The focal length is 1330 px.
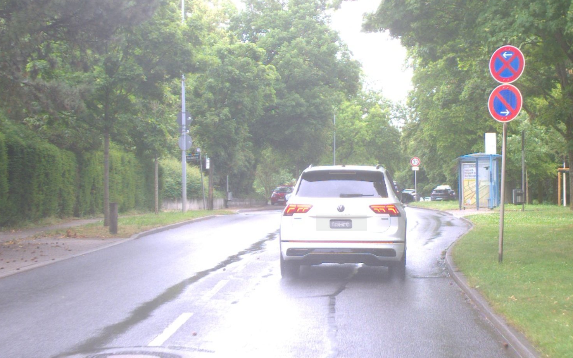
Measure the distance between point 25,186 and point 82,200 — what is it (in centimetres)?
710

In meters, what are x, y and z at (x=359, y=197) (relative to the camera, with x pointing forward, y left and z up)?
(18.02, -1.00, -0.25)

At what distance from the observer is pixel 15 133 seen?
105 feet

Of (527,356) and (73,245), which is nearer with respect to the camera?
(527,356)

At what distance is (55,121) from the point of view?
1395 inches

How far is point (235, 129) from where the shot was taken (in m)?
55.9

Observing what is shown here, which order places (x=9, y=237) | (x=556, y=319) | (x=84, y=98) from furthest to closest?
(x=84, y=98), (x=9, y=237), (x=556, y=319)

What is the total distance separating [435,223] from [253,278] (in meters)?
2.70

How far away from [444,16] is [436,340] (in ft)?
46.6

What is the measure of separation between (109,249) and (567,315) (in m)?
14.1

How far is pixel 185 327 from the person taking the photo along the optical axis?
12.9m

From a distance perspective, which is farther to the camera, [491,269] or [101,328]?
[491,269]

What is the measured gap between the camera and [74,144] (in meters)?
40.3

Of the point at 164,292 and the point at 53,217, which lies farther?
the point at 53,217

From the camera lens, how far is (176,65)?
33843mm

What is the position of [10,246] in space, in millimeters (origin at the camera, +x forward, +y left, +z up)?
(25344, 5265, -1274)

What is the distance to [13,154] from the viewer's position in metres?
31.6

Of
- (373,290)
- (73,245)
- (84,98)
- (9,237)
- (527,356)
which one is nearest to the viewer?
(527,356)

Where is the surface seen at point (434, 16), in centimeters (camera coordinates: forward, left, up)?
(2485, -277, 302)

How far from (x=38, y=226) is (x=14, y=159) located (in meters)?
2.48

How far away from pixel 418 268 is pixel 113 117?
56.5 feet

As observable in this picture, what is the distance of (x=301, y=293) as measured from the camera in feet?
58.7

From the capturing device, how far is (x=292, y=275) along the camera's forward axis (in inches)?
711
